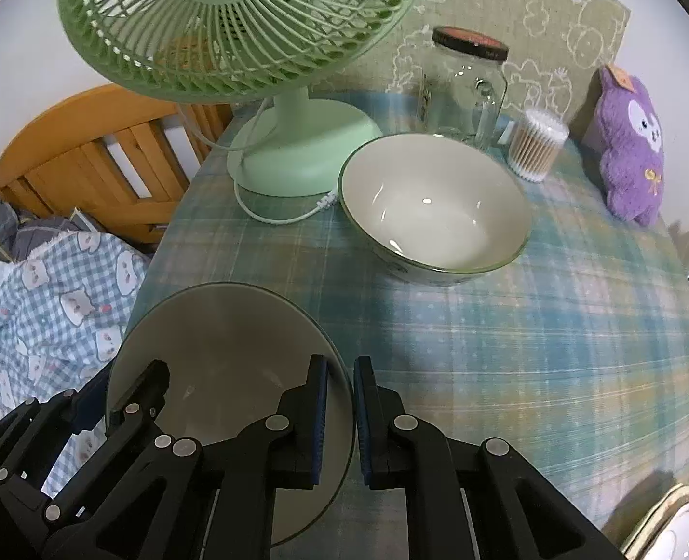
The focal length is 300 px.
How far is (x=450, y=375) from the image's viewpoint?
18.2 centimetres

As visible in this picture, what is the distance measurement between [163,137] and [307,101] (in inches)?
12.62

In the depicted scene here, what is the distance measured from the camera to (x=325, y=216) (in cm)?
25.0

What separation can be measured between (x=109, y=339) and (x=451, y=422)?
1.818ft

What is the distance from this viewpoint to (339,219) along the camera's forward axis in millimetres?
248

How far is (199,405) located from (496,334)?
0.203 m

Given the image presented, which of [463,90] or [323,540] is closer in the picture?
[323,540]

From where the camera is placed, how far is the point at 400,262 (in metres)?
0.150

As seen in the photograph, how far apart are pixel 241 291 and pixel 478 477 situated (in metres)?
0.121

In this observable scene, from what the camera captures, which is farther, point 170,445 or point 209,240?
point 209,240

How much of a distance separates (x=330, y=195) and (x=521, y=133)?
0.722 ft

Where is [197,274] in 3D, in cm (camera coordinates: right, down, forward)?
(-12.1, -0.5, 22.5)

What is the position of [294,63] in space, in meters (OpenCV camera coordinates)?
(-0.028, -0.128, 0.140)

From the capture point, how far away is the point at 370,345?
0.638ft

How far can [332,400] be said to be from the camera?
0.365ft

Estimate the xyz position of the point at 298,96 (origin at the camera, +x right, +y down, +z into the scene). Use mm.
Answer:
(-42, -173, 240)

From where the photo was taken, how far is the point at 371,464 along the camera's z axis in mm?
64

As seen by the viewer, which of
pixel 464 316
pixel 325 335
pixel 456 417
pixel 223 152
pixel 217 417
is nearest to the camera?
pixel 325 335

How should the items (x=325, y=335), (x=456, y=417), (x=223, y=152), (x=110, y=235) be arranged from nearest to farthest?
1. (x=325, y=335)
2. (x=456, y=417)
3. (x=223, y=152)
4. (x=110, y=235)

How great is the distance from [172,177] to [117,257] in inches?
9.18

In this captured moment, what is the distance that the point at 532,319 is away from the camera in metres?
0.199

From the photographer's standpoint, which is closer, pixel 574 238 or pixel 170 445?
pixel 170 445

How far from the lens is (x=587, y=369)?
17.5cm
